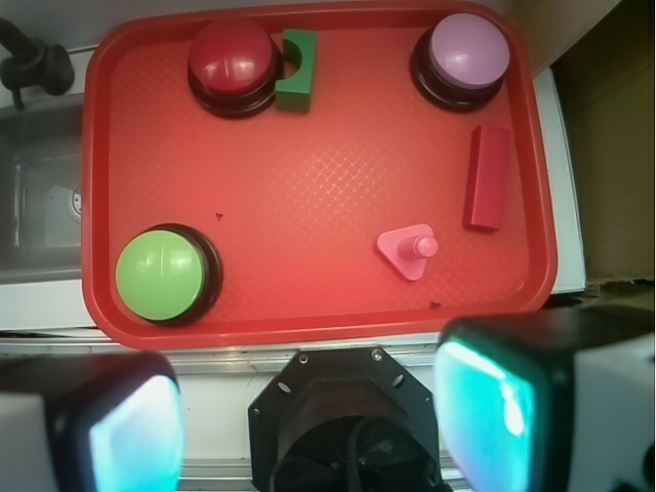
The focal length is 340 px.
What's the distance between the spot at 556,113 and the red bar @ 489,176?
12.0 cm

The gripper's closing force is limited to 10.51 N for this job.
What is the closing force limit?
The closing force limit is 10.51 N.

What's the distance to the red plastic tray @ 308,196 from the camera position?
29.9 cm

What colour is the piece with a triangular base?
The piece with the triangular base is pink.

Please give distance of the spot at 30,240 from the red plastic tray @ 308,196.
26.1 cm

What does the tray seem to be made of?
Molded plastic.

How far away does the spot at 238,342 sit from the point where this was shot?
28.1 cm

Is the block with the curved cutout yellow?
No, the block with the curved cutout is green.

